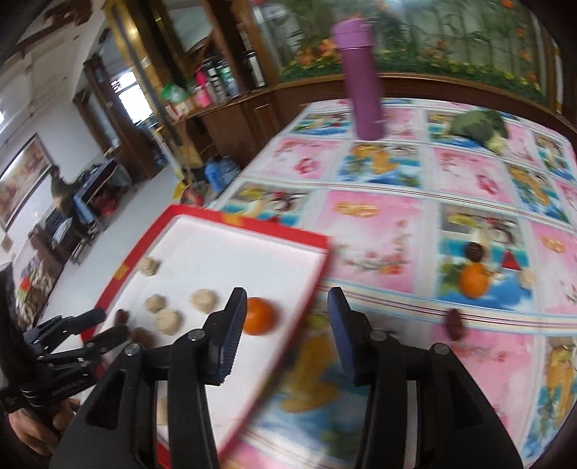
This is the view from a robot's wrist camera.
camera depth of point x=173, y=174 (centimeters) ... 276.2
distant one of point x=432, y=221, point x=254, y=54 ... point x=254, y=54
point x=430, y=156 vs point x=200, y=97 closest ... point x=430, y=156
depth to point x=265, y=125 (centimeters) ... 136.0
d(point x=318, y=97, point x=173, y=174) (centimeters) ... 242.8
d(point x=265, y=125, point x=200, y=97) (centimeters) ... 62.4
estimated 3D distance, point x=432, y=221 to point x=254, y=54 (centimeters) ... 153.3
sensor-to-point x=318, y=97 distance (centimeters) ... 111.5
